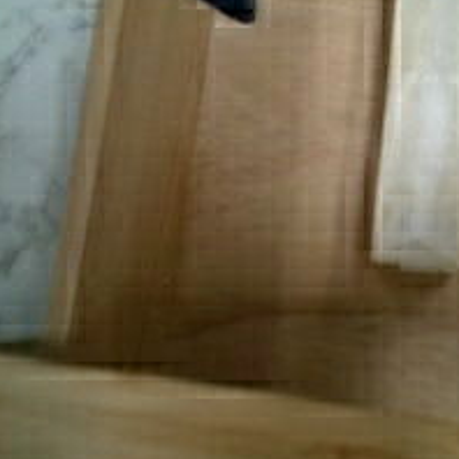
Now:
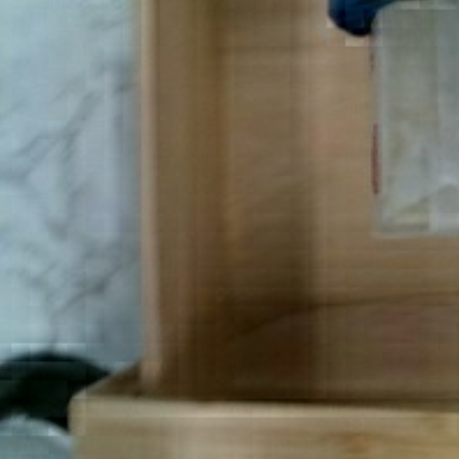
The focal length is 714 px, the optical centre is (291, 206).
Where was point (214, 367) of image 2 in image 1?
[140, 366]
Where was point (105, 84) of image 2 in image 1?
[62, 18]
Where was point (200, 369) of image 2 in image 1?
[122, 360]
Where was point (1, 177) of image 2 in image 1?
out of view
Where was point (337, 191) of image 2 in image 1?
[336, 168]
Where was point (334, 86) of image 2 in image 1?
[353, 43]
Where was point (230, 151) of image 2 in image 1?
[210, 102]
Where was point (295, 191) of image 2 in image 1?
[284, 161]
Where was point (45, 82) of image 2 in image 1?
out of view
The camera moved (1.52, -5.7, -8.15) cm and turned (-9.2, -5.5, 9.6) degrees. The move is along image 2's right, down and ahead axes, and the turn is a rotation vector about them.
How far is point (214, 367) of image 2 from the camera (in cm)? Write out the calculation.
Match in image 1: (140, 366)
Lens distortion: small
Corrected for the turn = (140, 366) rotated by (9.2, 5.5, -9.6) degrees = (231, 264)
Parallax in y = 264 - 367 = -103 px
Pixels from centre = 264 - 206 = 58 px
Depth = (focal length × move down - pixels from centre × move ahead) / parallax = (714 × (-5.7) - 58 × (-8.15)) / (-103) = (-4069.8 - (-472.7)) / (-103) = -3597.1 / (-103) = 34.9 cm
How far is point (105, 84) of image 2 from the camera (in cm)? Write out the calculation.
Match in image 1: (62, 18)
Lens distortion: small
Corrected for the turn = (62, 18) rotated by (9.2, 5.5, -9.6) degrees = (87, -66)
Parallax in y = -66 - 84 = -150 px
Pixels from centre = -66 - 206 = -272 px
Depth = (focal length × move down - pixels from centre × move ahead) / parallax = (714 × (-5.7) - (-272) × (-8.15)) / (-150) = (-4069.8 - 2216.8) / (-150) = -6286.6 / (-150) = 41.9 cm
